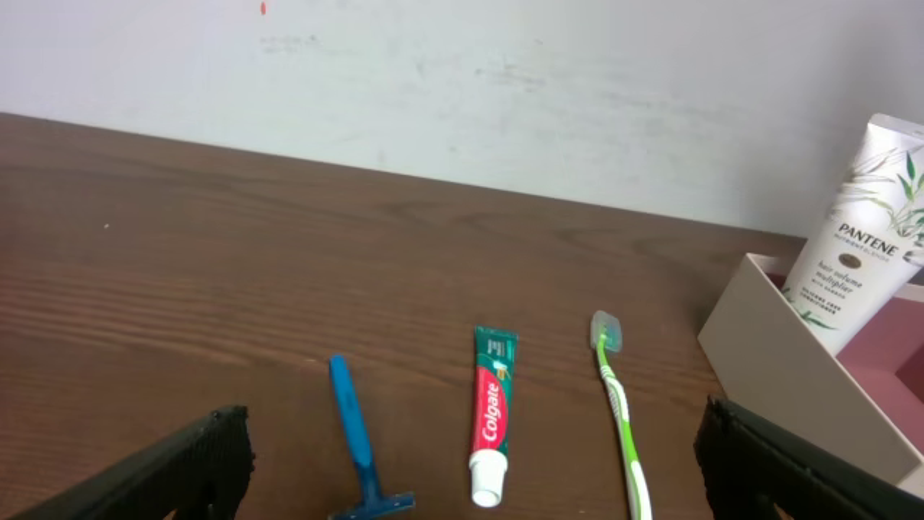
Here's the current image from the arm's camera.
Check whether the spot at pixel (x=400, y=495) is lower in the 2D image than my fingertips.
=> yes
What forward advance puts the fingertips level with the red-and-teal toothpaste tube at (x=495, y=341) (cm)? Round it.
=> 22
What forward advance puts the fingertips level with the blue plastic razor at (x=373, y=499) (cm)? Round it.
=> 9
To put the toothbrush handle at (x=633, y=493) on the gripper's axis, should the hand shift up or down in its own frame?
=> down
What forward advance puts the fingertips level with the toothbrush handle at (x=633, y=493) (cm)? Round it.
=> 11
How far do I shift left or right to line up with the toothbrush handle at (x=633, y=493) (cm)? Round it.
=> 10 to the right
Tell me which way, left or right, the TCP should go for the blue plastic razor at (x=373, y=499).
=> left
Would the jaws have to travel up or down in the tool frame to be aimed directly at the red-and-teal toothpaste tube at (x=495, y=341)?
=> down
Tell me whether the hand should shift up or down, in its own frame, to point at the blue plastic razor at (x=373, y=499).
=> down
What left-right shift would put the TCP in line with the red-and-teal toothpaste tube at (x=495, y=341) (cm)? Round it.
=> 2 to the right
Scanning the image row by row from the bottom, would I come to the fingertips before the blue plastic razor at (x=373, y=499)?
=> no
